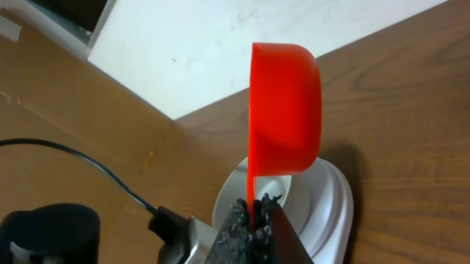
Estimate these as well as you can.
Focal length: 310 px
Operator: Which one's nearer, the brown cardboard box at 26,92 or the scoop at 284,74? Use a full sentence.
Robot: Of the two, the brown cardboard box at 26,92 and the scoop at 284,74, the one nearest the camera is the scoop.
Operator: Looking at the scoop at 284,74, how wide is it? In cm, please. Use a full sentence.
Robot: The physical width of the scoop at 284,74 comes out to 2.3 cm.
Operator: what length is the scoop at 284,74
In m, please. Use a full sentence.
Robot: The object referred to as the scoop at 284,74 is roughly 0.043 m long.
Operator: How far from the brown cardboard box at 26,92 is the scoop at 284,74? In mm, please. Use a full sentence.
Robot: A string stretched from the scoop at 284,74 to the brown cardboard box at 26,92 would measure 1028 mm.
